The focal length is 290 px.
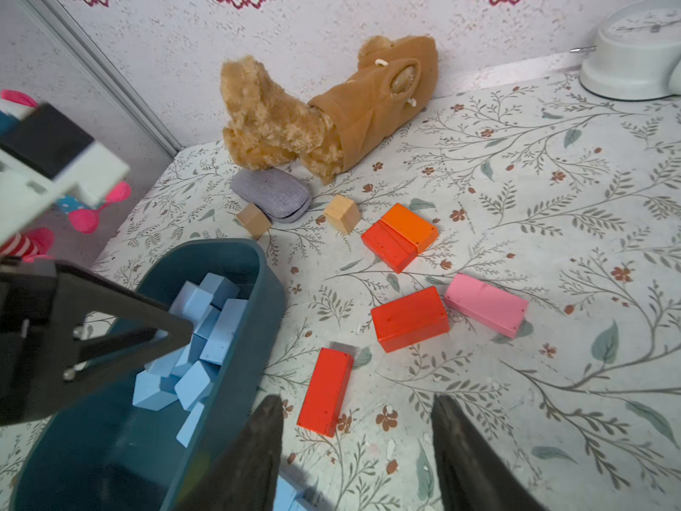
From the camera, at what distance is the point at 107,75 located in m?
0.592

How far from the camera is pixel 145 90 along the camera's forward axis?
0.622 metres

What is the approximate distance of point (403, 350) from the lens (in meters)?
0.251

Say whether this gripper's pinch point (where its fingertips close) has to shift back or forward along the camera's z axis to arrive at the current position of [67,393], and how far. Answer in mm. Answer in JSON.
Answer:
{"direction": "forward", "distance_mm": 56}

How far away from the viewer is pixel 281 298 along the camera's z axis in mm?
304

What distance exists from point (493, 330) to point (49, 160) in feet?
0.990

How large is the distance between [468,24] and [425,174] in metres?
0.226

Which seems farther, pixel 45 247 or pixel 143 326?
pixel 45 247

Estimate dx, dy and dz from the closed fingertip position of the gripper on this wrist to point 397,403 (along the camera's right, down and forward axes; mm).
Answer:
(40, 63, 135)

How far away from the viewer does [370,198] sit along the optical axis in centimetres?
37.0

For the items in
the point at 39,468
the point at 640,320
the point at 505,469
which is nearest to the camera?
the point at 505,469

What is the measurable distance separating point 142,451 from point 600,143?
55.0cm

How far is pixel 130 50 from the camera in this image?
55.9 centimetres

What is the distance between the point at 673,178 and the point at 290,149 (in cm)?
38.7

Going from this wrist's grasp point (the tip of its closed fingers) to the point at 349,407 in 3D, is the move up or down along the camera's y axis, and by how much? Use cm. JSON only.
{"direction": "down", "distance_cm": 7.0}

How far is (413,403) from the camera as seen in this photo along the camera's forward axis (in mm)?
226

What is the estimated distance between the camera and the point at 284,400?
0.879 feet

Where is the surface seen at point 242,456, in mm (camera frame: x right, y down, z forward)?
(-23, 44, 70)

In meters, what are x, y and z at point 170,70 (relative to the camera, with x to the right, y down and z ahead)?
(-0.330, -0.335, 0.572)

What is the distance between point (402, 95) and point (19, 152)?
300 mm

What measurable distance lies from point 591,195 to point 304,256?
0.309 meters

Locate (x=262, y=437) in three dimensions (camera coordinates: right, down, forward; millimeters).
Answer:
(-20, 45, 78)

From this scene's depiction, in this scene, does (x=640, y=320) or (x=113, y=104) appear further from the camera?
(x=113, y=104)

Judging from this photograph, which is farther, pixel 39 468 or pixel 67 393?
pixel 39 468

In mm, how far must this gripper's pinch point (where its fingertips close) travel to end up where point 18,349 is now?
155

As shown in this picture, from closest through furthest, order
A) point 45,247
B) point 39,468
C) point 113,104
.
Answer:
point 39,468 < point 45,247 < point 113,104

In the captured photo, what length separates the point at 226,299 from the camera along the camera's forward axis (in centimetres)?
34.0
